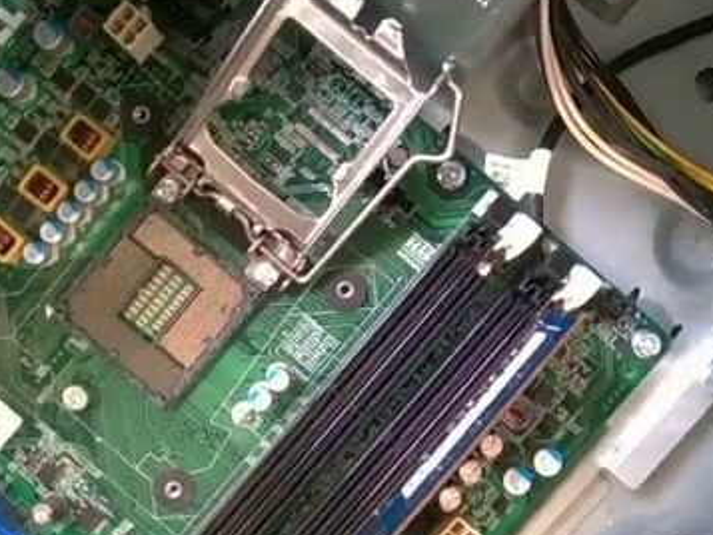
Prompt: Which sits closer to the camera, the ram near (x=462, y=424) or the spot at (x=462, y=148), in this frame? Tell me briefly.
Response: The ram near (x=462, y=424) is nearer.

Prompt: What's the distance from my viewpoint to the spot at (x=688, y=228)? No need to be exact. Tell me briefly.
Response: Maybe 0.24 m.

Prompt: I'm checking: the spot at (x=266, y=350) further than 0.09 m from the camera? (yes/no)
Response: Yes

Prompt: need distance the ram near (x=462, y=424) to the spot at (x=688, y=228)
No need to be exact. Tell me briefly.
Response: Straight line: 0.09 m.

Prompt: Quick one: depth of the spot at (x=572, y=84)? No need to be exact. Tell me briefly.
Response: Roughly 0.22 m.

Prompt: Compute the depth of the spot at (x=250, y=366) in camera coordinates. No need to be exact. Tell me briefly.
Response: About 0.22 m.

